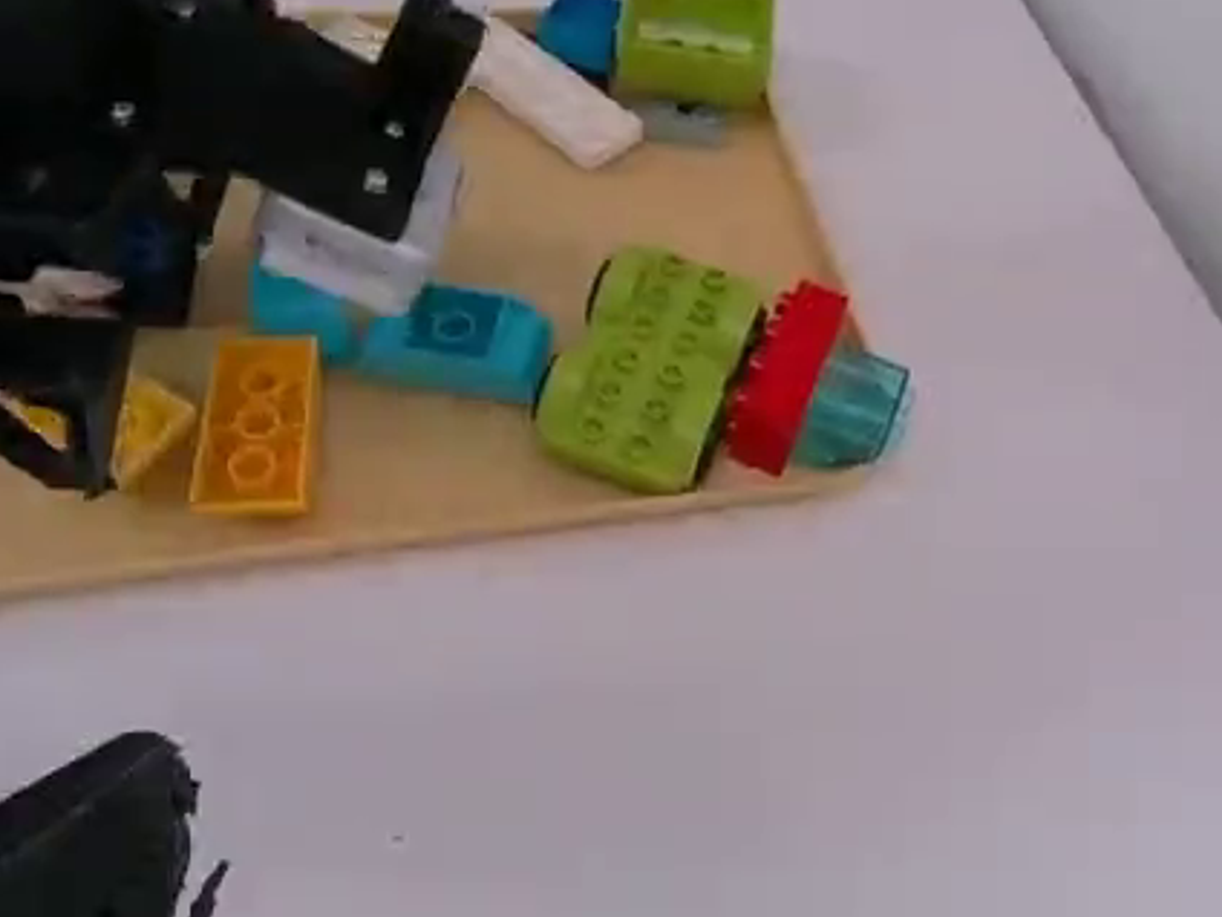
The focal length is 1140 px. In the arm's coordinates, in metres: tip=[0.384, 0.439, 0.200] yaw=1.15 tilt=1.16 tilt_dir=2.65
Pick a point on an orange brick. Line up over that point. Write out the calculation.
Orange brick: at (255, 428)
Where the gripper would land: below the picture
Error right in the picture ≈ -0.120 m
Error up in the picture ≈ 0.184 m
Picture right, in the arm's axes = (cos(yaw), sin(yaw)) = (cos(1.15), sin(1.15)) = (0.408, 0.913)
Picture up, in the arm's axes = (-sin(yaw), cos(yaw)) = (-0.913, 0.408)
Move = error right · picture right + error up · picture up = -0.120 · (0.408, 0.913) + 0.184 · (-0.913, 0.408) = (-0.217, -0.034) m
Goal = tip + move = (0.384, 0.439) + (-0.217, -0.034) = (0.167, 0.405) m
Distance to move = √((-0.217)² + (-0.034)²) = 0.220 m
Lined up before moving (within 0.02 m)? 0.220 ≥ 0.02, so no
